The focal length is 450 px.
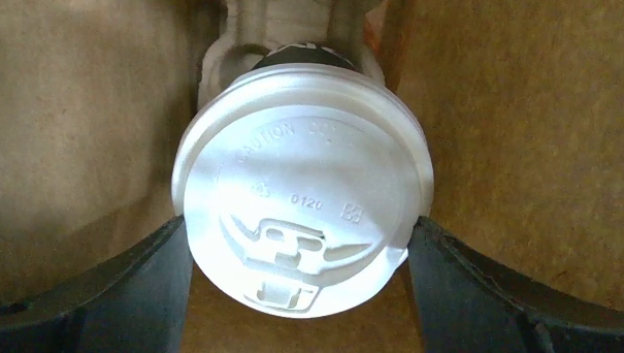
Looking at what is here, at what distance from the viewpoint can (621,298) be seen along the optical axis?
0.095 m

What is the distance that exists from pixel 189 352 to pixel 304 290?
64mm

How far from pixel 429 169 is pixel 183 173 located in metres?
0.078

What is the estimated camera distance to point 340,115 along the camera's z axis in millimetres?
131

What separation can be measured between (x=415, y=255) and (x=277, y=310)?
0.053 meters

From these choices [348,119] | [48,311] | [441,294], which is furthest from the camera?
[348,119]

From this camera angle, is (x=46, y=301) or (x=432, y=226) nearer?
(x=46, y=301)

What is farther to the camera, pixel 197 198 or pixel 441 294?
pixel 197 198

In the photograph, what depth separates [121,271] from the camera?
0.094m

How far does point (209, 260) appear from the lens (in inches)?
5.77

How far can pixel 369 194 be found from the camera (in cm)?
14.2

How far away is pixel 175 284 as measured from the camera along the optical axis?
122mm

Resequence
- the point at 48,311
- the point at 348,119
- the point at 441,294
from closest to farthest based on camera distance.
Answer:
the point at 48,311 < the point at 441,294 < the point at 348,119

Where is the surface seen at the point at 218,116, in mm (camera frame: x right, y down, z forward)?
(-28, -18, 132)

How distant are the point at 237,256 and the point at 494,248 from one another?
83 mm

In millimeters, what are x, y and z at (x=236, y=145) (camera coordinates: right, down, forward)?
(-23, -9, 134)

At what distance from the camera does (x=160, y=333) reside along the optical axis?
0.109 meters

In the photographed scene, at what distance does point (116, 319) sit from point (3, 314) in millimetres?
18

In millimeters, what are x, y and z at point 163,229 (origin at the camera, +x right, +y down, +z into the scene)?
(-42, 15, 126)

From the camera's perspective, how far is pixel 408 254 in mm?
145

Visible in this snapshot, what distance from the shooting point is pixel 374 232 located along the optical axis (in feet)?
0.487

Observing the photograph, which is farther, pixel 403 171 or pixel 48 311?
pixel 403 171

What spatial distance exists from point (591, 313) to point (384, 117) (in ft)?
0.255
